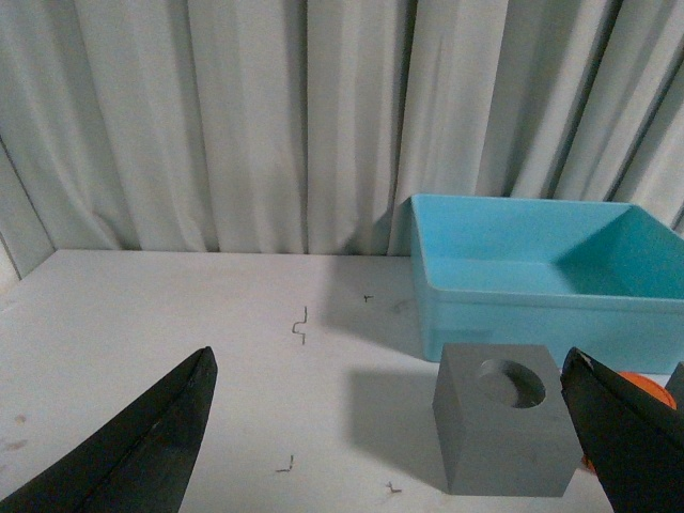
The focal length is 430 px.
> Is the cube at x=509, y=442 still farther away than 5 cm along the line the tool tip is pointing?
Yes
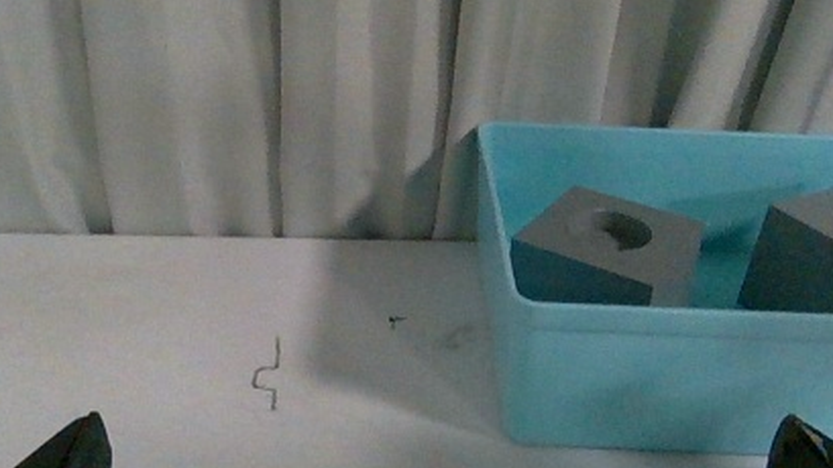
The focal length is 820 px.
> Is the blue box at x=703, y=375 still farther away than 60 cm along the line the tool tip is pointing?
No
